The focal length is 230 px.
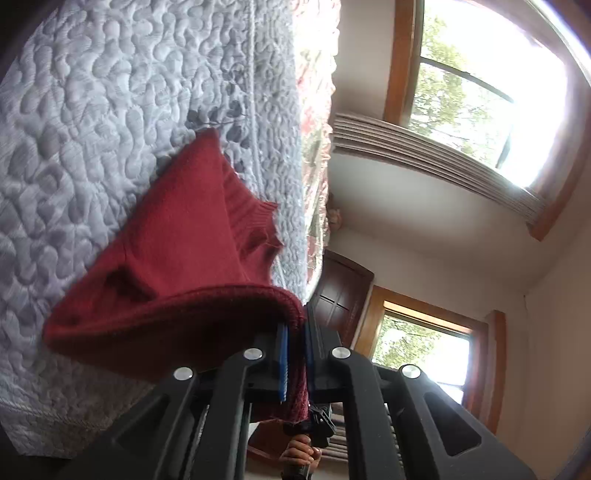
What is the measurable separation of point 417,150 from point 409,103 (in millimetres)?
396

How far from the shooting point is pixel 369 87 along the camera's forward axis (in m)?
1.28

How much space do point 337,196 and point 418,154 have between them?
0.92m

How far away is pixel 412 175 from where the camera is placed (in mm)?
1628

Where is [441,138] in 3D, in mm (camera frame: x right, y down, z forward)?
(1184, -913, 1392)

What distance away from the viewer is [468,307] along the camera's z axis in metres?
1.83

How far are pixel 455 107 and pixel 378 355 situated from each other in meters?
2.20

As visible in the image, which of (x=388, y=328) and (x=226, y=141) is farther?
(x=388, y=328)

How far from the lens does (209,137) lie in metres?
0.23

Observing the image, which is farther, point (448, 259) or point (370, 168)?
point (448, 259)

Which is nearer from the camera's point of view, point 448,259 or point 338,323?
point 338,323

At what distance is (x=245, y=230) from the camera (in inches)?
15.20

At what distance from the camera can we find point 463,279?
202.7 cm

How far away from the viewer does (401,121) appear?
140.6 centimetres

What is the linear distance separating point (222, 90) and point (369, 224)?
7.200 feet

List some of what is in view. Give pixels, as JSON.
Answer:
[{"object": "bed", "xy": [111, 111]}, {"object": "small red knitted sweater", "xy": [177, 259]}]

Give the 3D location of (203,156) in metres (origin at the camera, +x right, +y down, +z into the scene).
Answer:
(-0.106, -0.109, 0.229)

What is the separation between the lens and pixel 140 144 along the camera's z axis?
0.15 metres
